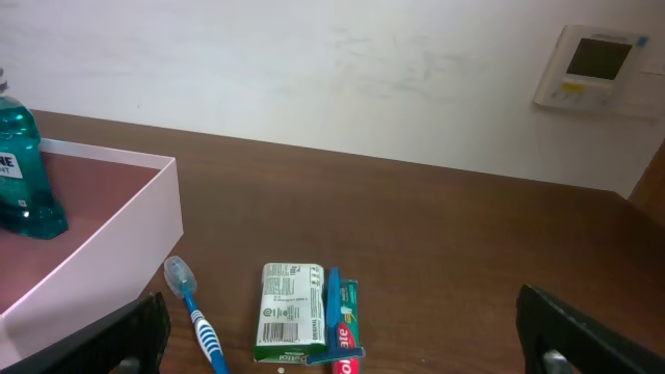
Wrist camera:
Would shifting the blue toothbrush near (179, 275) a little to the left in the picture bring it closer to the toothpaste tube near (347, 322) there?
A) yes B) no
B
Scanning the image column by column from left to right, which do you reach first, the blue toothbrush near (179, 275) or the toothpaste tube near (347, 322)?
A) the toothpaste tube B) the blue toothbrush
B
